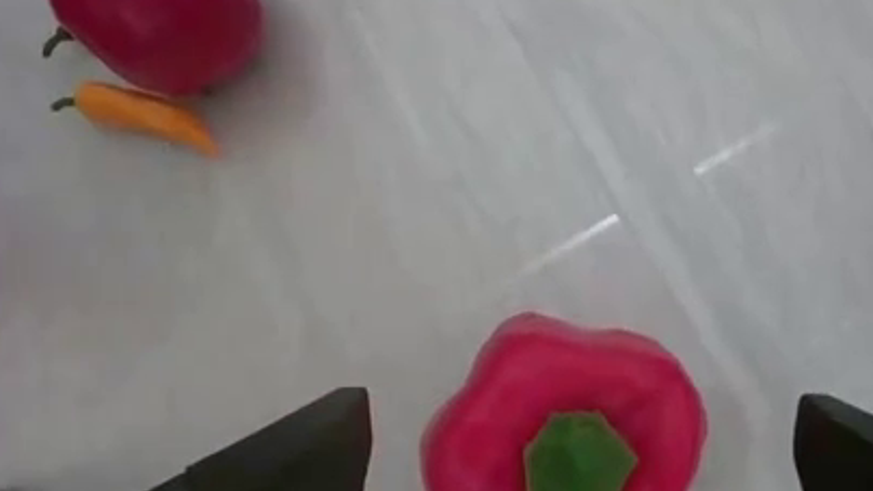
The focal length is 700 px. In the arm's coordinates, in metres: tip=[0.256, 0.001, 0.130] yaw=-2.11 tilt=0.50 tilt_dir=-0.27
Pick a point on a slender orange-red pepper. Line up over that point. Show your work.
Slender orange-red pepper: at (124, 109)
Spot straight below the gripper: (607, 403)
Error right in the image ≈ -0.179 m
Error up in the image ≈ 0.104 m
Image right, in the arm's axes = (cos(yaw), sin(yaw)) = (cos(-2.11), sin(-2.11)) = (-0.513, -0.858)
Image up, in the arm's axes = (-sin(yaw), cos(yaw)) = (0.858, -0.513)
Move = error right · image right + error up · image up = -0.179 · (-0.513, -0.858) + 0.104 · (0.858, -0.513) = (0.181, 0.100) m
Goal = tip + move = (0.256, 0.001) + (0.181, 0.100) = (0.437, 0.101) m
Distance to move = √(0.181² + 0.100²) = 0.207 m
Already lined up (within 0.02 m)? 0.207 ≥ 0.02, so no
